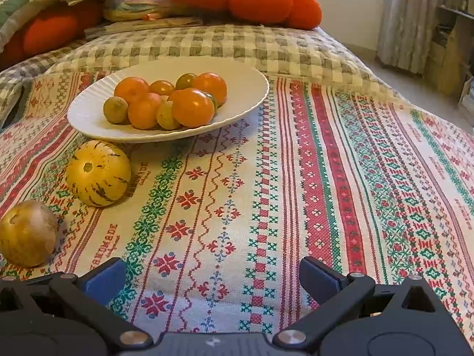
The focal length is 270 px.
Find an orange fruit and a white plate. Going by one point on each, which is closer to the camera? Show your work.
Orange fruit: at (193, 108), depth ≈ 20.3 cm
White plate: at (247, 86), depth ≈ 27.0 cm
Comparison: 20.3 < 27.0
Answer: orange fruit
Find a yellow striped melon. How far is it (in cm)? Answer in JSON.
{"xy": [99, 168], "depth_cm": 18.0}
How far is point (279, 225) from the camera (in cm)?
18.2
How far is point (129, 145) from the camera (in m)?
0.260
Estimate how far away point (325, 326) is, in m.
0.061
